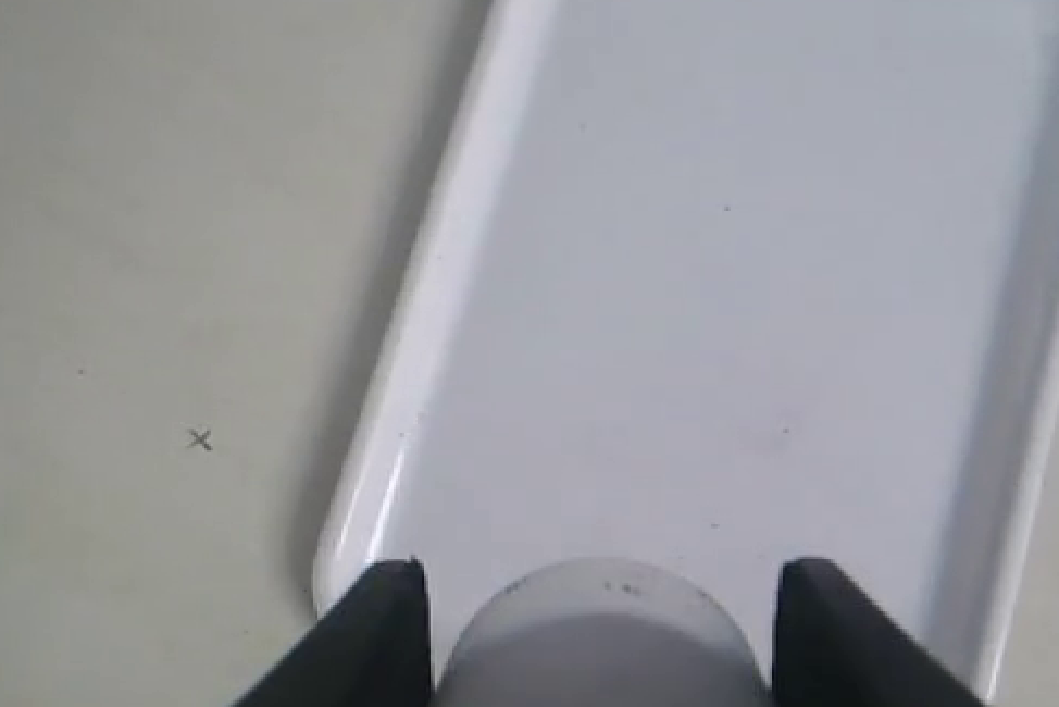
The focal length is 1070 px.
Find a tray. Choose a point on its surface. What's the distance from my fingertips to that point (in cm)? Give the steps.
Where the fingertips would meet: at (605, 651), depth: about 12.0 cm
Tray: at (738, 307), depth: about 32.3 cm
Forward = object depth - fingertip depth = 32.3 - 12.0 = 20.3 cm
Right of the fingertips: about 4.3 cm
Down from the fingertips: about -4.7 cm
Total distance = sqrt(forward^2 + right^2 + down^2) = sqrt(20.3^2 + 4.3^2 + (-4.7)^2) = 21.3 cm
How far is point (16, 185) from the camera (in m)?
0.35
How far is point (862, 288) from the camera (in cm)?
32.1
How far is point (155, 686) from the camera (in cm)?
32.1
